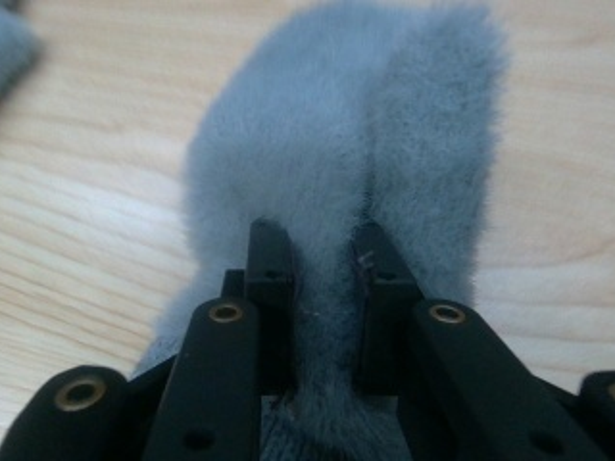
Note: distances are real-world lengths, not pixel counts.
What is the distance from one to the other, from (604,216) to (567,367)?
57mm

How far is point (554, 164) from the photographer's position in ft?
0.538

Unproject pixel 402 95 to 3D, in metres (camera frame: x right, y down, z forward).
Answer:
(0.026, -0.037, 0.117)

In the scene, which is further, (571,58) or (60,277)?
(571,58)

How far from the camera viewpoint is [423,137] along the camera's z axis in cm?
10.8

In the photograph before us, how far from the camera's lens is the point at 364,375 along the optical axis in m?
0.080

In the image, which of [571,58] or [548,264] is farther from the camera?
[571,58]

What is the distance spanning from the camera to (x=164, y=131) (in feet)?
0.553

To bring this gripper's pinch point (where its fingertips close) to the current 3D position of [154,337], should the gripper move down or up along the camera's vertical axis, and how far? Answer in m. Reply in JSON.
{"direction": "down", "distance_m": 0.027}

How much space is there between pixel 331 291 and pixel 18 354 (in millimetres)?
109

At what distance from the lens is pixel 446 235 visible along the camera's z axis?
103mm

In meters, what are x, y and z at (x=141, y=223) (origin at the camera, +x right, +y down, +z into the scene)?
(-0.062, -0.003, 0.150)

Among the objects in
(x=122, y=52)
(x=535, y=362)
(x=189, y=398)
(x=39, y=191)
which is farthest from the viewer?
(x=122, y=52)

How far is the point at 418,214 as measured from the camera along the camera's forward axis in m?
0.102

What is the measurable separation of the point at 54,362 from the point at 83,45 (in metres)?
0.148

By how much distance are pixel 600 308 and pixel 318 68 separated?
118 millimetres

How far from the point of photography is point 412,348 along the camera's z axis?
7.0cm

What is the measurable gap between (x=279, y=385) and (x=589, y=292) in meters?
0.115

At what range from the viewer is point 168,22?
0.198 meters

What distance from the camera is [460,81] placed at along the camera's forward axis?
0.119 metres

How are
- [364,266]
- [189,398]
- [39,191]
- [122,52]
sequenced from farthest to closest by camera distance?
[122,52] > [39,191] > [364,266] > [189,398]

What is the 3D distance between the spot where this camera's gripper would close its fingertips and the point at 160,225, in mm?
65

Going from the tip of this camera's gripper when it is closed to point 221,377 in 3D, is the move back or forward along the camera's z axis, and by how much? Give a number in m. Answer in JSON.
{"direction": "back", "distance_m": 0.057}

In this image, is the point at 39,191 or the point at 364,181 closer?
the point at 364,181

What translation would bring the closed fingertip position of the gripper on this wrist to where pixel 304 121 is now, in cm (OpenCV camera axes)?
(0.0, -3.6, 0.1)

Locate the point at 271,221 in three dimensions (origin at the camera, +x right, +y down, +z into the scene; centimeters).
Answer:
(-0.9, -0.2, 10.2)

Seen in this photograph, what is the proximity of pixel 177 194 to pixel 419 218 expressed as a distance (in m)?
0.093
